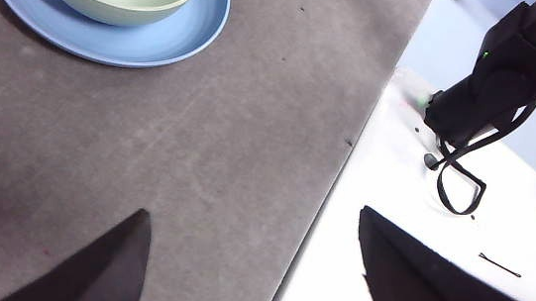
**Question:** Determine the axial distance between the fingertips and the blue plate located at column 165, row 42. Give it in inches. Digits only.
**Answer:** 11.3

**Question:** am i left of the blue plate located at column 165, row 42
**Answer:** no

